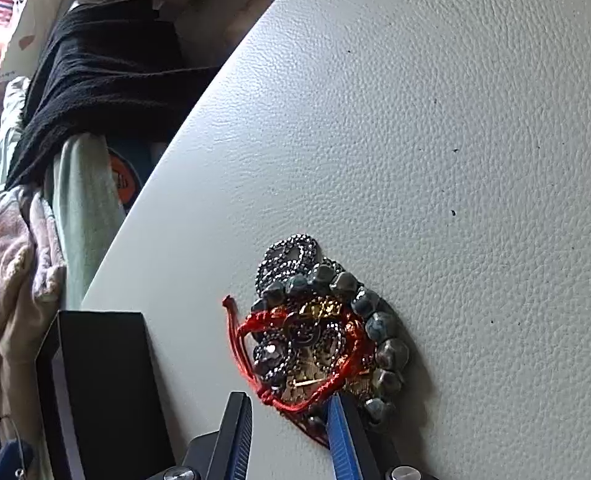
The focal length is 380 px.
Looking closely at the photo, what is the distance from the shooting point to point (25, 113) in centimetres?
88.7

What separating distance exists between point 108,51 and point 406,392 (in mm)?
983

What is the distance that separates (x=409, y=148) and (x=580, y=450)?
10.4cm

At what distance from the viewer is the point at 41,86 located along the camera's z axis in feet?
2.730

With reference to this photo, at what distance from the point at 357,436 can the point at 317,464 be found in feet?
0.177

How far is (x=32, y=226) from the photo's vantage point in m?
0.482

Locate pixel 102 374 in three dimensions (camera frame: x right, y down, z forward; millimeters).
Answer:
(-113, 75, 193)

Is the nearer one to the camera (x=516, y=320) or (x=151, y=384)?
(x=516, y=320)

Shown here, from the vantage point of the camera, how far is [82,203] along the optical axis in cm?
45.1

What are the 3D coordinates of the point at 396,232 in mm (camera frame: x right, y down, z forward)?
(32, -3, 120)

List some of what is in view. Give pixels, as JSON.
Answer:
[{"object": "red cord", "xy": [254, 327]}]

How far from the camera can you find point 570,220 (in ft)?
0.269

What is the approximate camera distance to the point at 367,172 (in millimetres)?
130

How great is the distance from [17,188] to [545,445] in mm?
723

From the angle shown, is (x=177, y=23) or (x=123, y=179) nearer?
(x=123, y=179)

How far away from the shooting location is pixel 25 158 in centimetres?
54.8

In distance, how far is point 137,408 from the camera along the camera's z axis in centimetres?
19.7

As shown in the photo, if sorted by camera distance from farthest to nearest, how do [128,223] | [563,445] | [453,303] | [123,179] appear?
1. [123,179]
2. [128,223]
3. [453,303]
4. [563,445]
